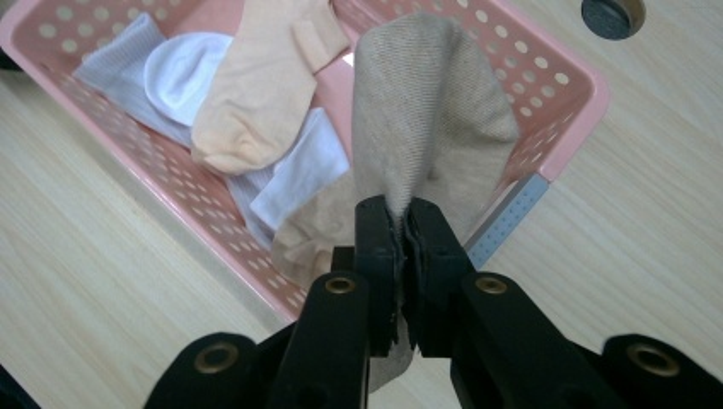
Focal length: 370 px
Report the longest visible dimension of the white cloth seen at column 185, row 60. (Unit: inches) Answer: Around 2.7 in
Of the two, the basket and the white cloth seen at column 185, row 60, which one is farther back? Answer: The white cloth
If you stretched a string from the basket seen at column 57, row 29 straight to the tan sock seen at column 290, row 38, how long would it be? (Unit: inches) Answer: Around 5.9 in
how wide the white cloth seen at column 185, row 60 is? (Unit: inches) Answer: Around 1.8 in
